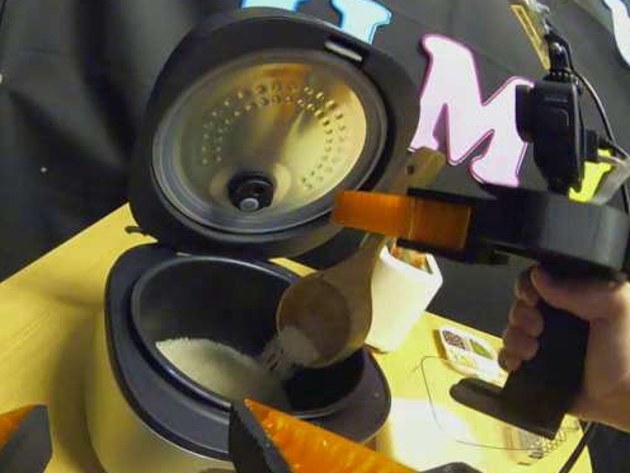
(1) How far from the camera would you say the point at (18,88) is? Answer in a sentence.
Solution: The distance from the camera to the point at (18,88) is 635 mm.
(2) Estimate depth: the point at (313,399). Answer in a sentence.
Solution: The distance from the camera to the point at (313,399) comes out to 344 mm.
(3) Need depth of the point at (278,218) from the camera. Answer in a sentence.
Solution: The point at (278,218) appears at a camera distance of 394 mm.
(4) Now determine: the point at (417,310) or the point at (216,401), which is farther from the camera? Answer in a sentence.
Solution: Of the point at (417,310) and the point at (216,401), the more distant from the viewpoint is the point at (417,310).
